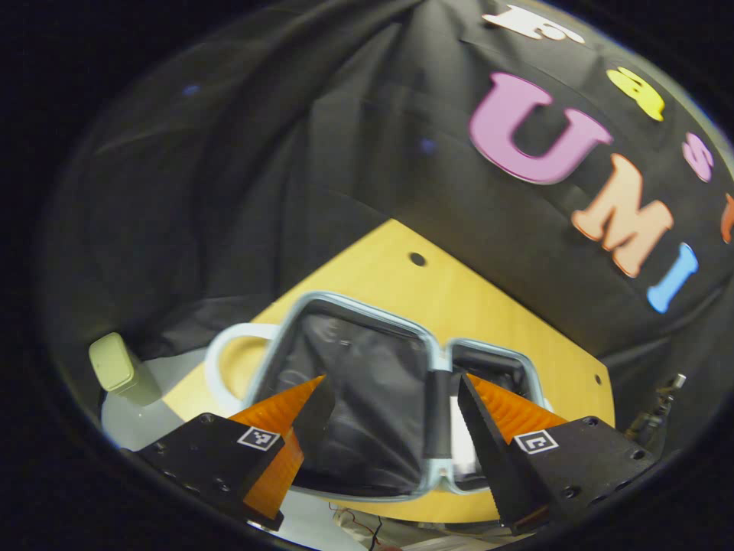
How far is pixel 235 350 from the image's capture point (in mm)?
279

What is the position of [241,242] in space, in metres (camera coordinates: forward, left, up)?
(0.722, 0.415, 0.123)

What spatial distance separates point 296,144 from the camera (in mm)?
602

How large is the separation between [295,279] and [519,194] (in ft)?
2.94

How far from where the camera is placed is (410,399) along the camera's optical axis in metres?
0.27

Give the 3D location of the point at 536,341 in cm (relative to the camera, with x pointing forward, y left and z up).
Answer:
(55.4, -47.9, -21.7)

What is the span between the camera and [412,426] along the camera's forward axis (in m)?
0.24

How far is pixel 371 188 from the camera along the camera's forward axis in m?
0.70

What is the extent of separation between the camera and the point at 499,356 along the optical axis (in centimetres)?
37.8

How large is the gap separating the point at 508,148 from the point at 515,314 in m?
0.53

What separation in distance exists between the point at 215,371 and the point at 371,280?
1.174 ft

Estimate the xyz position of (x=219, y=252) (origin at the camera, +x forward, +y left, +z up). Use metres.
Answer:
(0.675, 0.471, 0.085)

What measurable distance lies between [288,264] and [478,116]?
0.86 metres

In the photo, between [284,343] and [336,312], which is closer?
[284,343]

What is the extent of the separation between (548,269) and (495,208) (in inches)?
10.19

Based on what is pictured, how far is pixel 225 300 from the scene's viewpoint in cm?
81.9

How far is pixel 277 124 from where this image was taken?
0.50m

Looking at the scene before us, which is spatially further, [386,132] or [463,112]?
[386,132]

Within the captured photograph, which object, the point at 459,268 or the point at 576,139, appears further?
the point at 459,268

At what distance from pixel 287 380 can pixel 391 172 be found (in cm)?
62.5

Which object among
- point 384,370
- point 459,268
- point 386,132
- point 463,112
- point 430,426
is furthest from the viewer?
point 459,268

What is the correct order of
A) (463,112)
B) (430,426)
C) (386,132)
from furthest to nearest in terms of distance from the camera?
(386,132) → (463,112) → (430,426)

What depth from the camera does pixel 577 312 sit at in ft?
1.86
